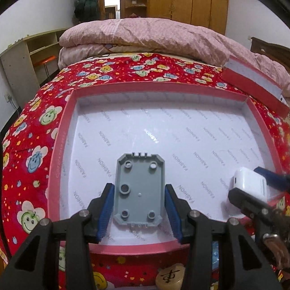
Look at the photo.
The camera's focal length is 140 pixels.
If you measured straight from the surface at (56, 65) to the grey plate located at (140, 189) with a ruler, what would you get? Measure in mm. about 2153 mm
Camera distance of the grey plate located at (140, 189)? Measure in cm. about 11.9 cm
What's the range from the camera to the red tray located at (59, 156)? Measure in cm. about 11.4 cm
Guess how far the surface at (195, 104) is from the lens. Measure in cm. about 19.2 cm
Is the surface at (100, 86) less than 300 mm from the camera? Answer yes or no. yes
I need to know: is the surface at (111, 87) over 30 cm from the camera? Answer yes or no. no
